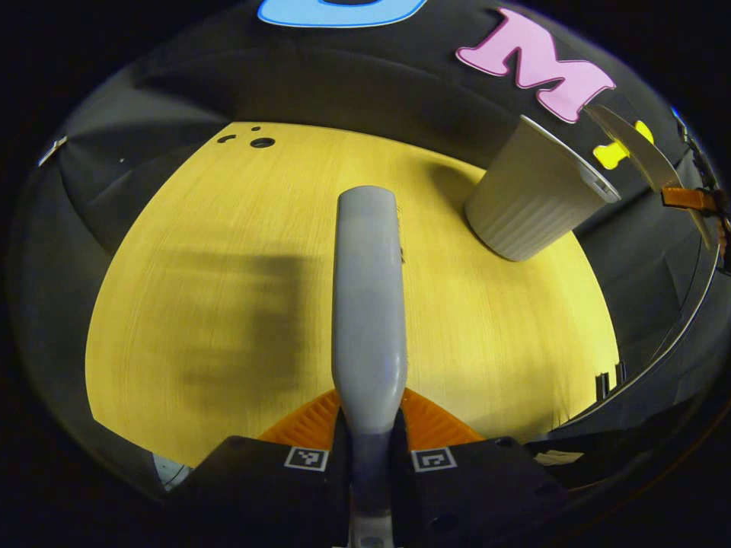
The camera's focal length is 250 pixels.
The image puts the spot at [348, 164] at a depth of forty-three centimetres.
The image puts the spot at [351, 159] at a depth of forty-four centimetres.
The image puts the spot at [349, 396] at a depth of ten centimetres.
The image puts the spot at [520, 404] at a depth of twenty-four centimetres.
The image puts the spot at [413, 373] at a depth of twenty-four centimetres.
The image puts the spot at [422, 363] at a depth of twenty-five centimetres.
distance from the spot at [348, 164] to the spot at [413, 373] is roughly forty-two centimetres
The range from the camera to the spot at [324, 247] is thirty-one centimetres.
